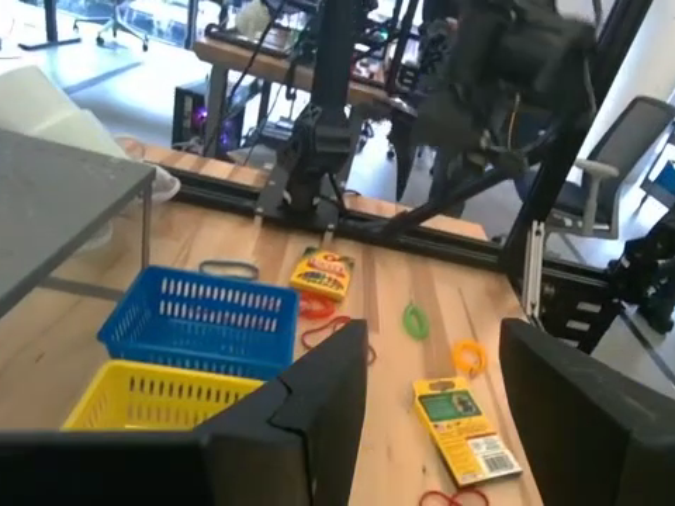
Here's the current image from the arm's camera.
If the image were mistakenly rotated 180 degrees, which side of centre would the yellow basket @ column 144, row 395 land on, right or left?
right
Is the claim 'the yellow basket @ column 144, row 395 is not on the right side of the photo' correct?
yes
